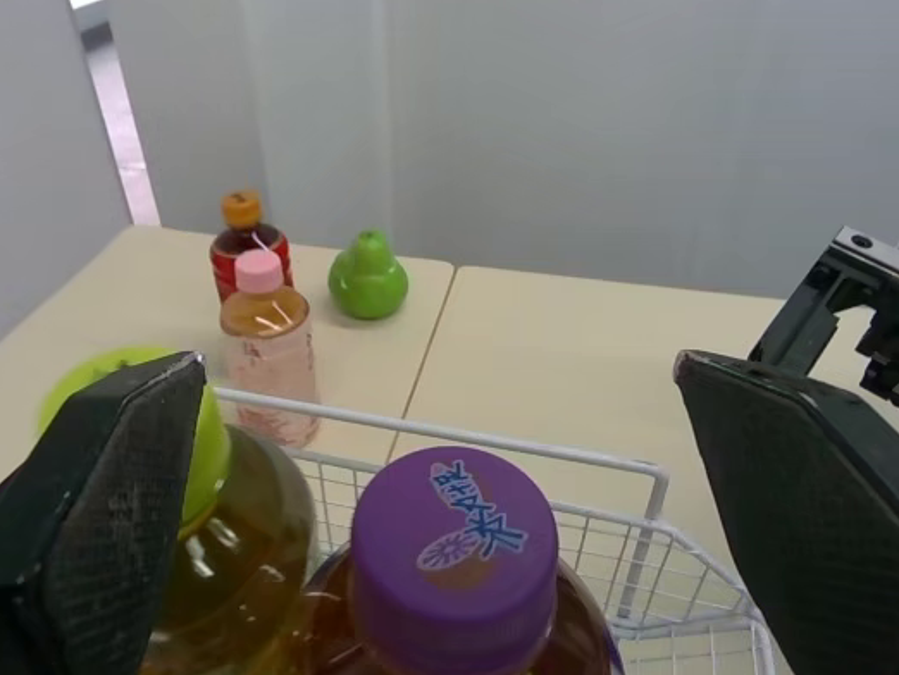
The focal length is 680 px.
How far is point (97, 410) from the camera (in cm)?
7.4
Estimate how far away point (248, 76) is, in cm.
75.9
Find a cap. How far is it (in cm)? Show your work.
Position in the image: (453, 529)
Endpoints: (352, 567), (557, 567)
Apparent span = 557 − 352 = 205 px
Real span ≈ 2.7 cm
Distance = focal length × real span / apparent span = 680 × 2.7 / 205 = 9.0 cm
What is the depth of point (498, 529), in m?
0.087
